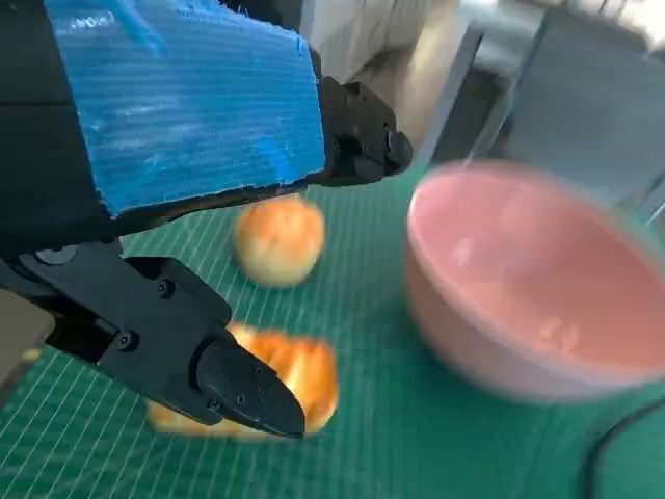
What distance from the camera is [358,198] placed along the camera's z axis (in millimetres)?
435

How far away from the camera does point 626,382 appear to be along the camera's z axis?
21.2 centimetres

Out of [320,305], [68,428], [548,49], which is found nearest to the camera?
[68,428]

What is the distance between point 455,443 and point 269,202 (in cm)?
21.4

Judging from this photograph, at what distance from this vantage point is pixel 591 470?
268mm

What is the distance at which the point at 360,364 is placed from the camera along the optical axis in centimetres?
29.2

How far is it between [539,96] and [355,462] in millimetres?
951

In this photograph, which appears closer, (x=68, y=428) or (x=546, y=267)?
(x=68, y=428)

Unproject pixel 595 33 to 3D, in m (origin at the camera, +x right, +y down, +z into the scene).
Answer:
(0.532, -0.439, 0.811)

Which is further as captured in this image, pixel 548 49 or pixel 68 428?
pixel 548 49

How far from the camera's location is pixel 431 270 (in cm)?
23.8

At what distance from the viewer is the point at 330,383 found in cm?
23.1

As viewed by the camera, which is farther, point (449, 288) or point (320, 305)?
point (320, 305)

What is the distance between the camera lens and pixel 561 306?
13.38 inches

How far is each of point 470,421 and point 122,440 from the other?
0.717 feet

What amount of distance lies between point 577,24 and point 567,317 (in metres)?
0.76

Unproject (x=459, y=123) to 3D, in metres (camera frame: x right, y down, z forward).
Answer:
(0.369, -0.370, 1.165)

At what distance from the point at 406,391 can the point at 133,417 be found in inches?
6.90

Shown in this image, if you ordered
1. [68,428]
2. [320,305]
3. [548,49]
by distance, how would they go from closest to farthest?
1. [68,428]
2. [320,305]
3. [548,49]

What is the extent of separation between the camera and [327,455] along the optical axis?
24.3cm

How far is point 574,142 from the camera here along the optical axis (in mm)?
971

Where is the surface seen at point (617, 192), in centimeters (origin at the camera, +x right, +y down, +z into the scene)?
(72.7, -15.0, 102.3)

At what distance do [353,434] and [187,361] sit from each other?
0.648 feet
